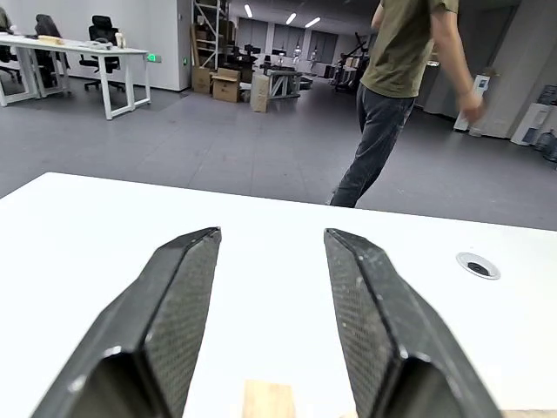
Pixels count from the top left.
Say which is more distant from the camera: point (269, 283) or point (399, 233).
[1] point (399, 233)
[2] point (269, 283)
[1]
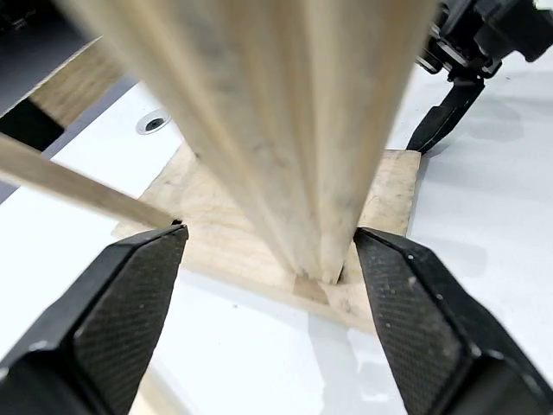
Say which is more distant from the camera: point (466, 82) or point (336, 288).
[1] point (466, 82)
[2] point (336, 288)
[1]
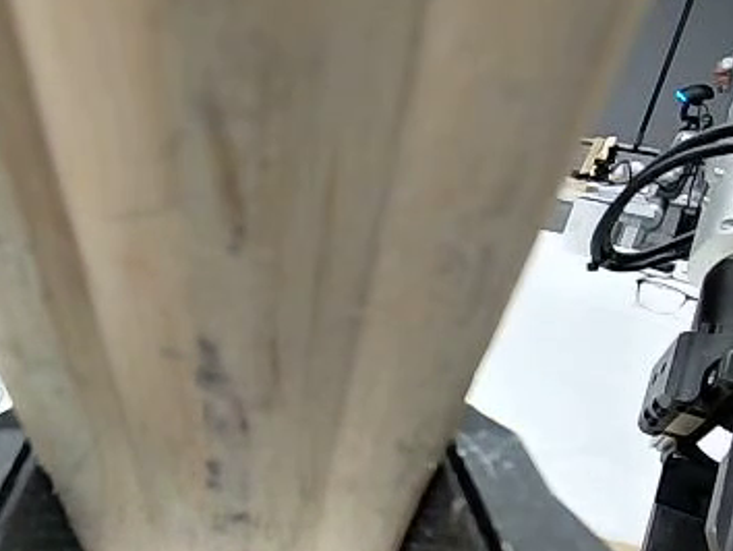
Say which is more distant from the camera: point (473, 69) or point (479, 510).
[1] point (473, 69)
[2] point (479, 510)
[2]
